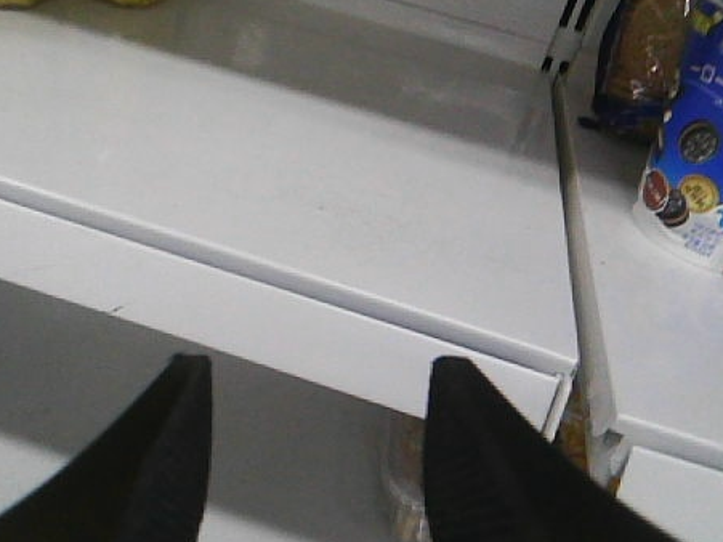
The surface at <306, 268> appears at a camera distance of 11 inches.
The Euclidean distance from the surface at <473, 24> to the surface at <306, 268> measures 14 inches.
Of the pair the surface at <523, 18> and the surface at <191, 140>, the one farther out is the surface at <523, 18>.
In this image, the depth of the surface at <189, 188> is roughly 12 inches.
